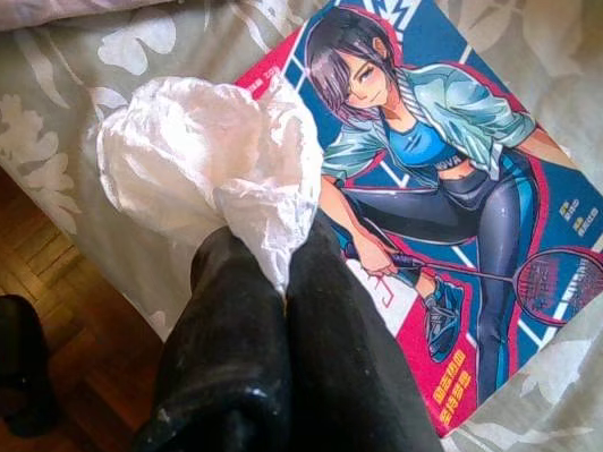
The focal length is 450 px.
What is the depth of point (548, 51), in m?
0.217
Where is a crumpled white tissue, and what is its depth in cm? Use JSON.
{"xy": [201, 152], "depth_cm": 9.2}
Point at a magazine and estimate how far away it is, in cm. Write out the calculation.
Pixel: (464, 228)
Edges: (283, 41), (546, 341)
Apparent size = √((546 - 283)² + (341 - 41)²) = 399 px
Real size ≈ 18.2 cm
Depth = focal length · real size / apparent size = 450 · 18.2 / 399 = 20.5 cm
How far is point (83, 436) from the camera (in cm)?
65.0
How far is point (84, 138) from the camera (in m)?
0.212
